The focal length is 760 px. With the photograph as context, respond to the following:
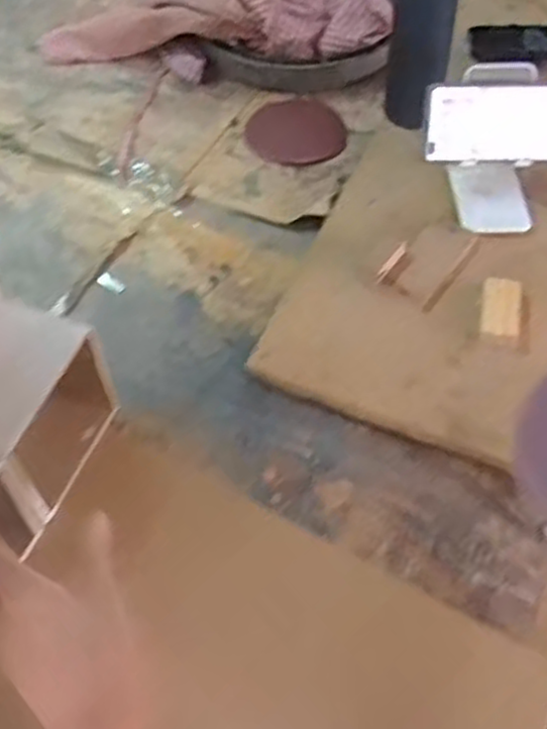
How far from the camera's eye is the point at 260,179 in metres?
0.823

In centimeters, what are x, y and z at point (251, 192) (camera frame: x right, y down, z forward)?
(-2.3, -18.5, 80.6)

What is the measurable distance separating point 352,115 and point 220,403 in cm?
43.1

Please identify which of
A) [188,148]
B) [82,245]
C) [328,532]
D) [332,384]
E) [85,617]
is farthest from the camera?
[188,148]

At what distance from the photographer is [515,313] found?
2.234ft

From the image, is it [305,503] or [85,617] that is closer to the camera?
[85,617]

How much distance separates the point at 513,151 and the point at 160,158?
378 millimetres

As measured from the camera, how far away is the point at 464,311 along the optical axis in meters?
0.681

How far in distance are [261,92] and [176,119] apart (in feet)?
0.381

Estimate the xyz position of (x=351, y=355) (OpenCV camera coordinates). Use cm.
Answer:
(6.7, -0.9, 67.0)

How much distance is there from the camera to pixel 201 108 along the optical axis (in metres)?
0.899

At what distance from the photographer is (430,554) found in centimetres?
58.5

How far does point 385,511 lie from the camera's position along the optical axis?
0.605 m

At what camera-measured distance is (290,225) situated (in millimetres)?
777

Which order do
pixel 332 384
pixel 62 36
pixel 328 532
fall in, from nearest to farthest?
pixel 328 532 → pixel 332 384 → pixel 62 36

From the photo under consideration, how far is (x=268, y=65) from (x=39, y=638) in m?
0.718

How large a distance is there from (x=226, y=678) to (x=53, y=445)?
224mm

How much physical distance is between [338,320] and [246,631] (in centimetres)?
26.5

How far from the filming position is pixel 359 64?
0.895 metres

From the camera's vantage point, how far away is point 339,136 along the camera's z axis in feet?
2.849

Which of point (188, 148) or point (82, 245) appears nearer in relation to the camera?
point (82, 245)

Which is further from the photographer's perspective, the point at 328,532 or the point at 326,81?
the point at 326,81

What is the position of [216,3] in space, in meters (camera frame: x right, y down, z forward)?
(-0.068, -0.436, 0.878)
